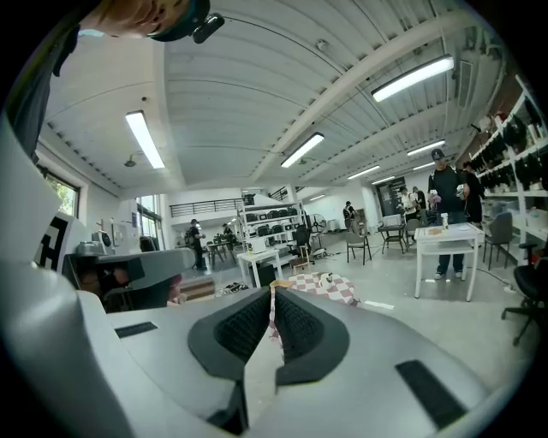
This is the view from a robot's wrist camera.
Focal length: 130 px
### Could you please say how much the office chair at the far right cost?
Sorry, the photo can't tell me that.

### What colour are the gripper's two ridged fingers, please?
The gripper's two ridged fingers are black.

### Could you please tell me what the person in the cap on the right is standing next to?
A small white table

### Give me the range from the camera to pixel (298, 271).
approx. 10.2 feet

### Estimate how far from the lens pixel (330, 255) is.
approx. 12.6 feet

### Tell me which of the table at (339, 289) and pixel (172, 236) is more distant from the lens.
pixel (172, 236)

